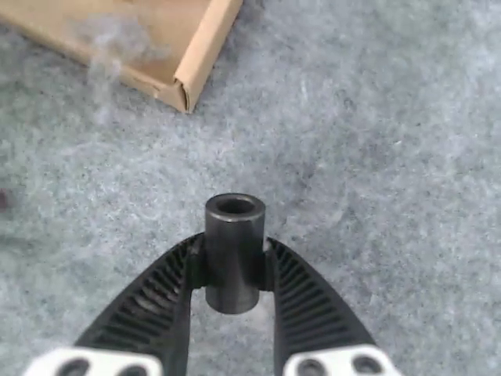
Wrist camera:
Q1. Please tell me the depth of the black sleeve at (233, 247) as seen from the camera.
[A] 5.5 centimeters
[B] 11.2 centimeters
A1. B

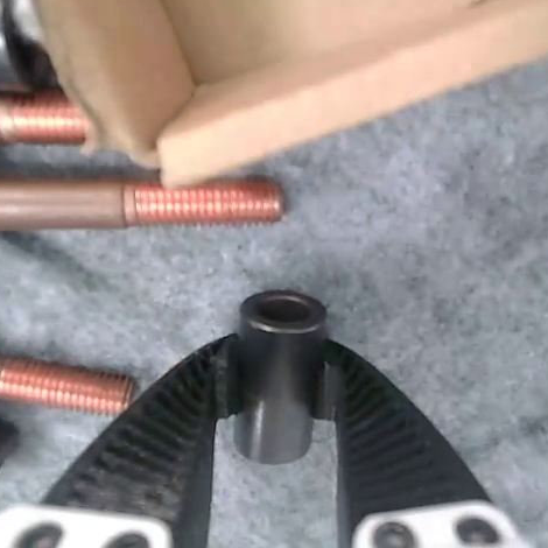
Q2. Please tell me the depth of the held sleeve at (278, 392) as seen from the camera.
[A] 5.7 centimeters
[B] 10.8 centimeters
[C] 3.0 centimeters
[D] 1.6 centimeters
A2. B

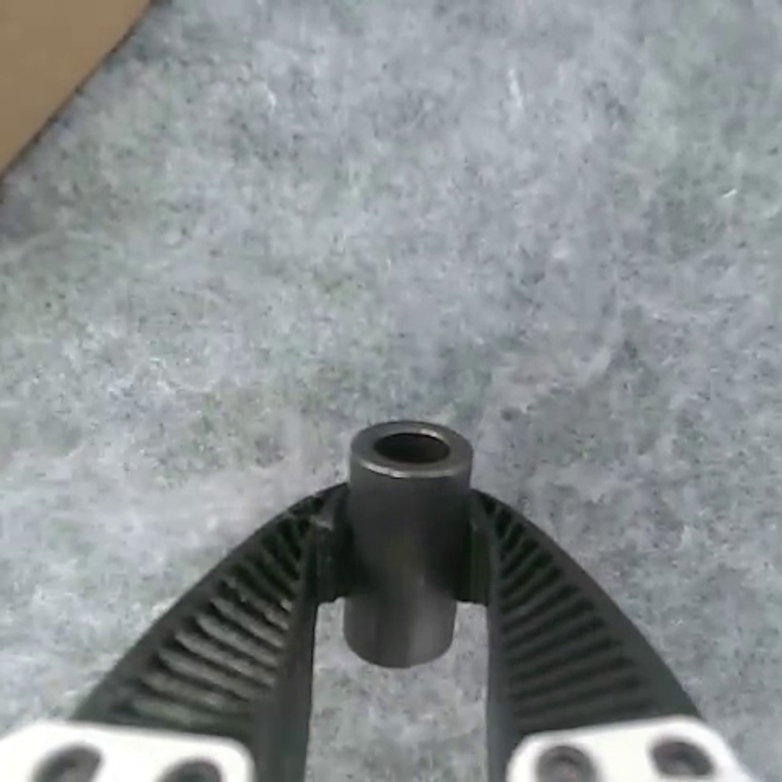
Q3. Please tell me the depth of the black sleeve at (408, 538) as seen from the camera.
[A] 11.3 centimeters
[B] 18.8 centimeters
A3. A

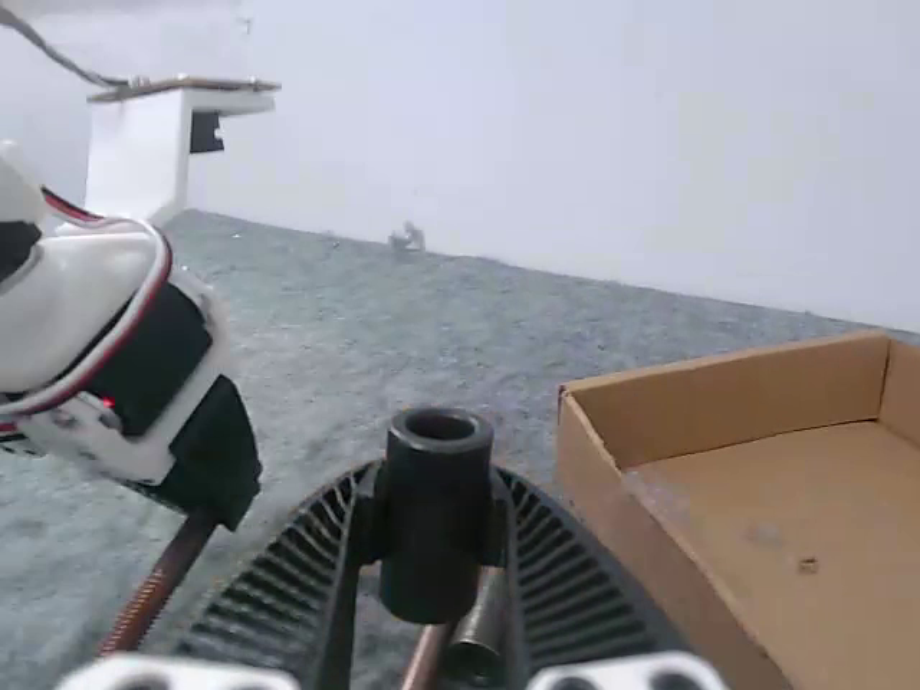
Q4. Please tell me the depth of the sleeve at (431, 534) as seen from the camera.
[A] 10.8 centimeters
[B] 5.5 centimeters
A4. A

